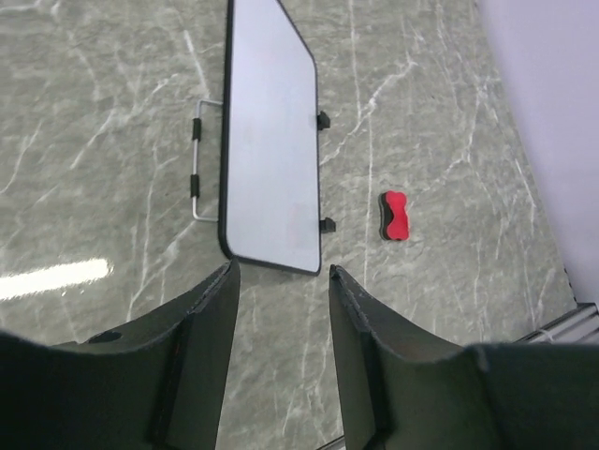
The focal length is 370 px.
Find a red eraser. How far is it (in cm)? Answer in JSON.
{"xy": [391, 202], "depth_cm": 53.1}
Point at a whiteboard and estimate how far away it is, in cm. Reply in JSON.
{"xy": [269, 213], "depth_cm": 33.5}
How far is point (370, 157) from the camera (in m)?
0.553
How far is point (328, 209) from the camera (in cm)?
50.1
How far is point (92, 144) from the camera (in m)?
0.386
